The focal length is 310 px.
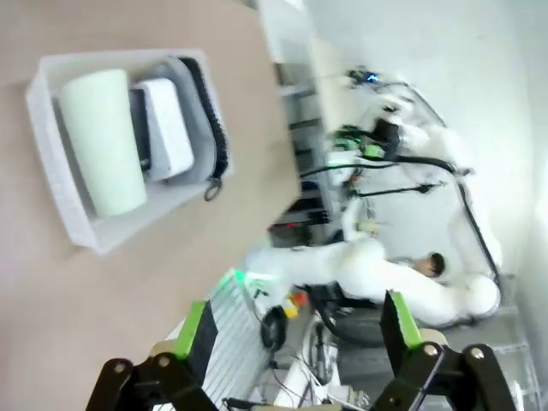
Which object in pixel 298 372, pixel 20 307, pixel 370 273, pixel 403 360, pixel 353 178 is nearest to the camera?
pixel 403 360

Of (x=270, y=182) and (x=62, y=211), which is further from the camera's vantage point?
(x=270, y=182)

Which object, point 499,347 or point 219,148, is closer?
point 219,148

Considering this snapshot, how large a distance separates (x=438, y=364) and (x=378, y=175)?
3.326 meters

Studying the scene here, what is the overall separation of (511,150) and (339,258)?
3.128 m

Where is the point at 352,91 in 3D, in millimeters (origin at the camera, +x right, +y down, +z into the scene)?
(681, -1047, 2535)

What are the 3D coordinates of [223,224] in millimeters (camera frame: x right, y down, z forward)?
(-101, 28, 610)

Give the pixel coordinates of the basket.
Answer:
(51, 145)

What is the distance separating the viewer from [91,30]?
1.094 feet

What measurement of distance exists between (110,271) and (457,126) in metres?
3.439

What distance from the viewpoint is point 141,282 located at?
0.413 metres

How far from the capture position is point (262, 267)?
898 millimetres

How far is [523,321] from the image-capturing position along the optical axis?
247.3 cm

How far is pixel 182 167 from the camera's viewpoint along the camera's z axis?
16.21 inches

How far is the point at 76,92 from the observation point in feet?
0.883

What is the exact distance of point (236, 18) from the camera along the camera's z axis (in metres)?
0.692

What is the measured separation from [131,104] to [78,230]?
0.171 m

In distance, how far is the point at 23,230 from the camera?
0.261 meters
